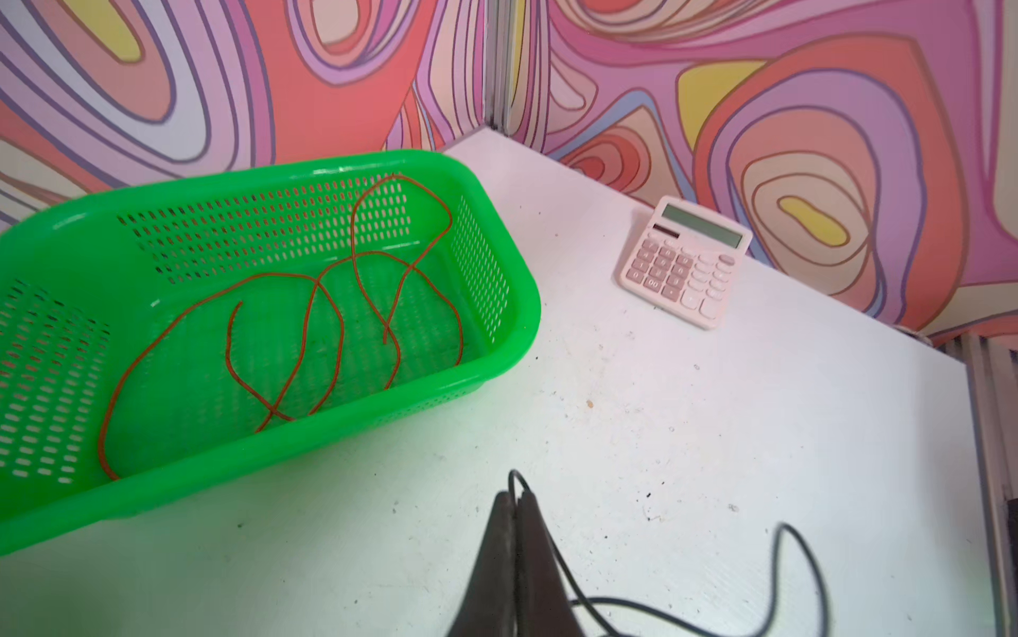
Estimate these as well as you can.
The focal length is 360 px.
> What is the distance between the camera and the green basket @ <111, 261> (m)?
~0.309 m
> Estimate the real-world distance between the green basket @ <111, 261> and the calculator @ <680, 268>. Give it in m.
~0.561 m
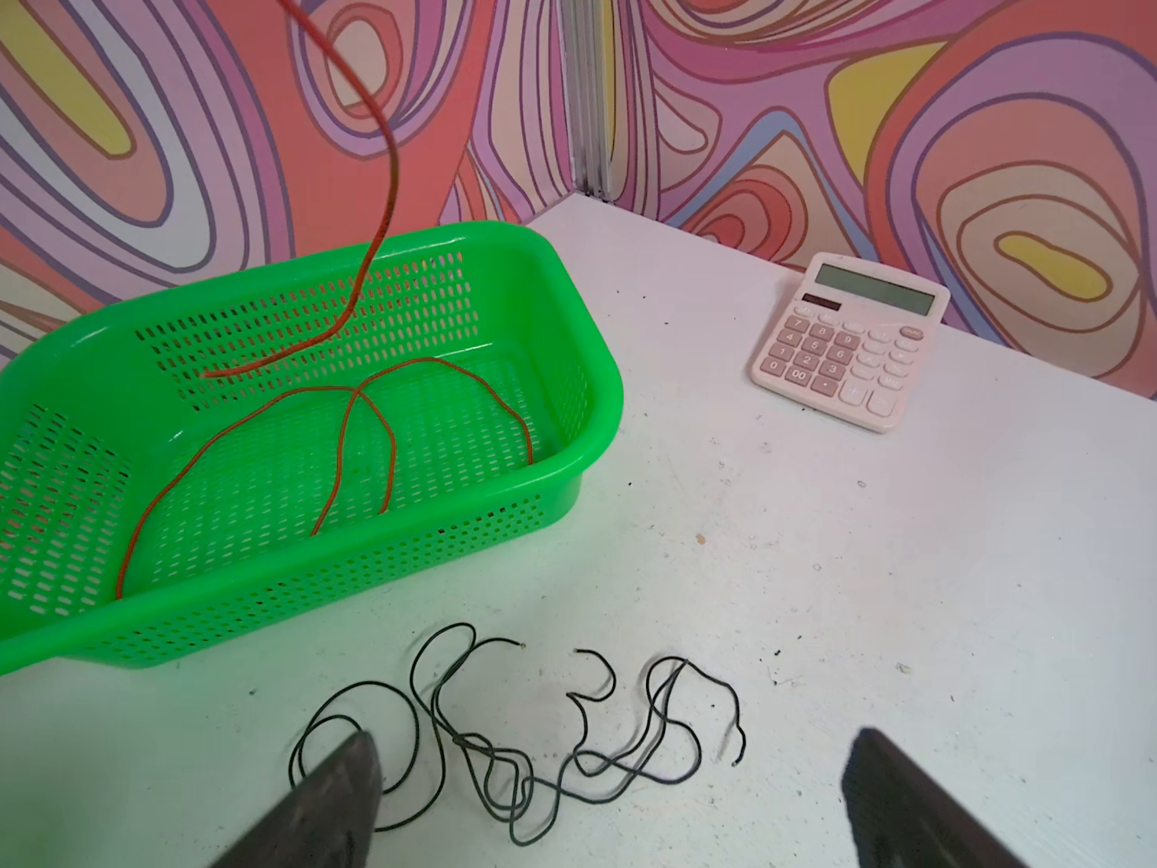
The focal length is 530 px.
> What is the distance between the camera and the calculator @ <841, 355> (m)?
~0.434 m
> Estimate the real-world distance between the calculator @ <841, 355> and the green basket @ <92, 421>. Give it in m.
~0.567 m
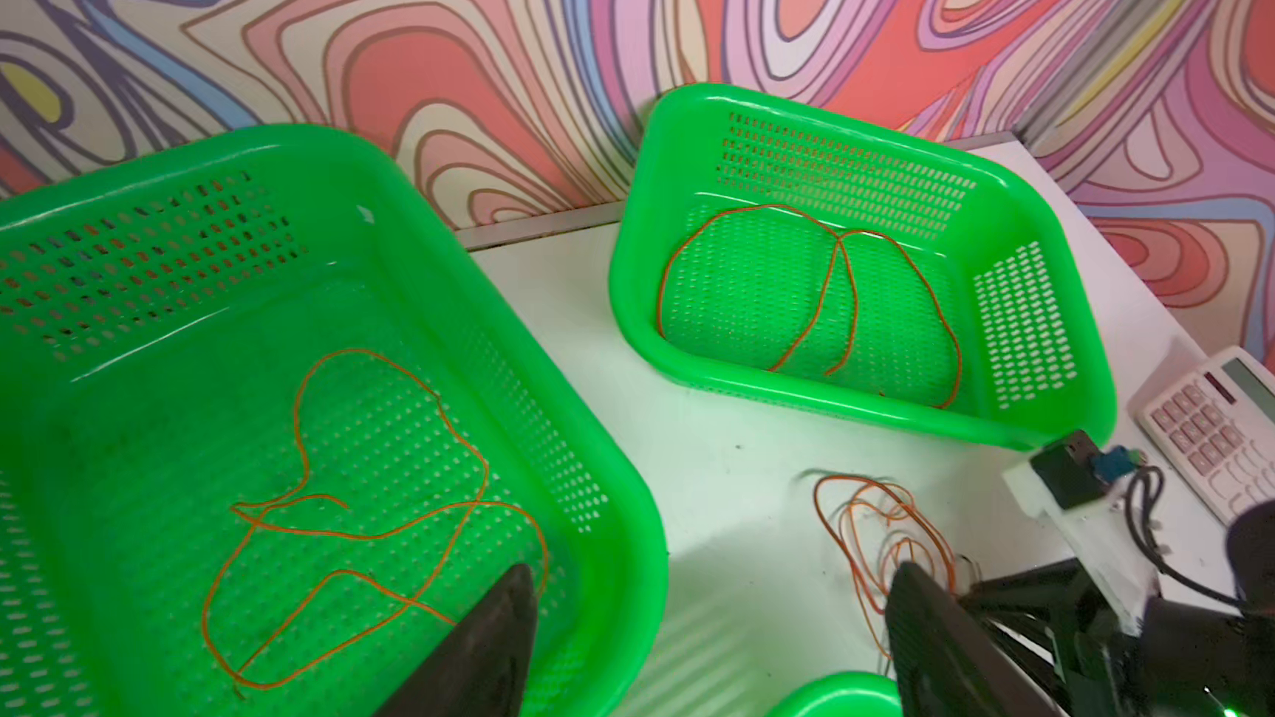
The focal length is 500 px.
> What is the distance between the camera and the calculator @ <1232, 426> (m)?
~0.477 m
> Estimate the real-world distance between the green basket @ <734, 146> and the calculator @ <1232, 426>. Give it in m.
~0.541 m
